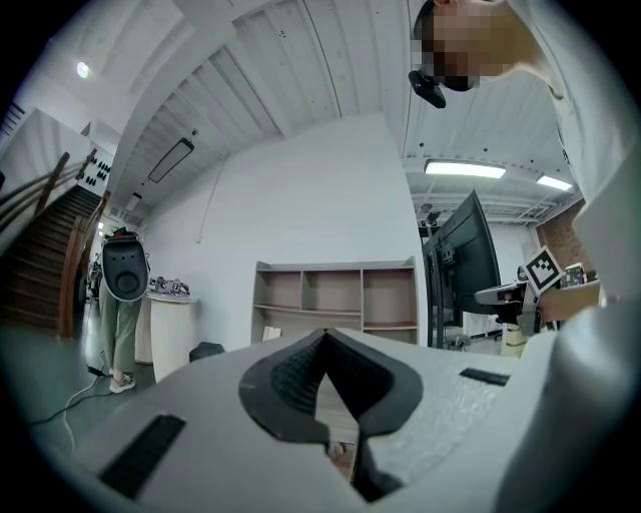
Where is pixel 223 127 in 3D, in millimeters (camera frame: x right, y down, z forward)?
(-1162, -1515, 1285)

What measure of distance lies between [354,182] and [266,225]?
2.367ft

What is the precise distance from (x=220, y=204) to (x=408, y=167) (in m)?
2.346

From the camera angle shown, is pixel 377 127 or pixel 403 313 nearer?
pixel 403 313

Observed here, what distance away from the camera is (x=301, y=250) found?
0.978 meters

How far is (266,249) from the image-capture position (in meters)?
1.061

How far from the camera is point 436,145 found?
1.448m

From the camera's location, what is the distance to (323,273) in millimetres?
864

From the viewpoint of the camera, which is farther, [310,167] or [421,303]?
[310,167]

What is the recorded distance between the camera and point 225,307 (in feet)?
3.442

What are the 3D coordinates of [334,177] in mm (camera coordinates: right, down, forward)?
(90, -581, 1059)

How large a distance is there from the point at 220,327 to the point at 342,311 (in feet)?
3.262

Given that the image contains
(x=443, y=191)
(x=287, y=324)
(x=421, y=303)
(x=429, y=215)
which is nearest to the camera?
(x=421, y=303)

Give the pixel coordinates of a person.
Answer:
(120,306)

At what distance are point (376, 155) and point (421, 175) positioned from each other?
1.515 metres

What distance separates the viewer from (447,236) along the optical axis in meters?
1.006

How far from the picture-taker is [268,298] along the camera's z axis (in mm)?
949

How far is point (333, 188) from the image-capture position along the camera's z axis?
40.74 inches
